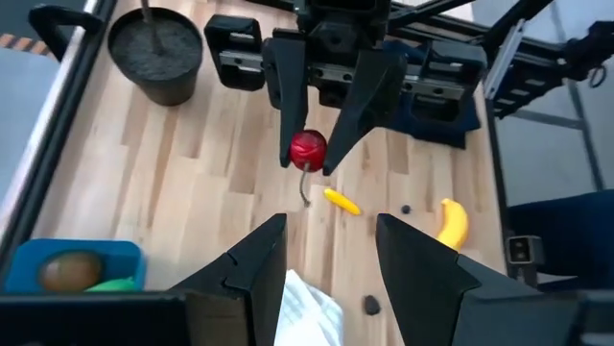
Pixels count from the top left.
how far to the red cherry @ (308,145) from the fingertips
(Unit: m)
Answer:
0.069m.
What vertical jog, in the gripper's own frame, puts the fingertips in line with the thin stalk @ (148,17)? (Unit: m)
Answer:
0.109m up.
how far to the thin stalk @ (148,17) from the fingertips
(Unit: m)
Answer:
0.407m.
